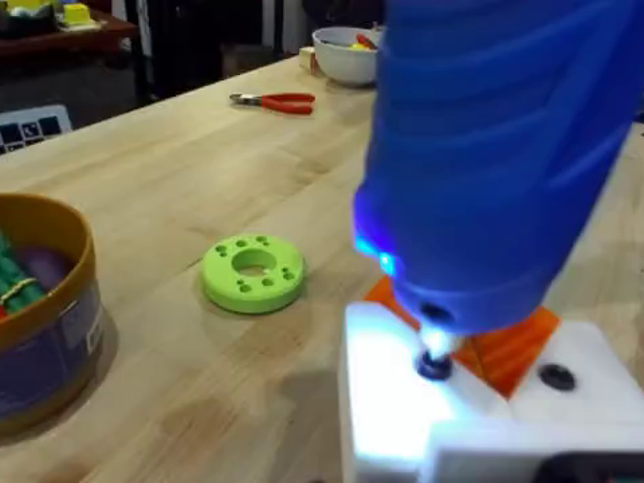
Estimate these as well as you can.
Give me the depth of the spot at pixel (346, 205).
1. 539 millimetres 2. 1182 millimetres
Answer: 1
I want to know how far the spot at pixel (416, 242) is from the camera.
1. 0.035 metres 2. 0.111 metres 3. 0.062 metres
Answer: 2
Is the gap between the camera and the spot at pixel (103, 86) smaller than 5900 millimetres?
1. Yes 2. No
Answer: 1
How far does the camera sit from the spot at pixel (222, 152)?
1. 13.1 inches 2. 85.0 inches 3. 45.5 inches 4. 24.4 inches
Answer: 4
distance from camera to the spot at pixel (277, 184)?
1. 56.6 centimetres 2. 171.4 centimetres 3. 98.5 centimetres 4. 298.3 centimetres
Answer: 1
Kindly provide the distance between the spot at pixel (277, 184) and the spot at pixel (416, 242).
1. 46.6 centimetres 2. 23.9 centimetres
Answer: 1
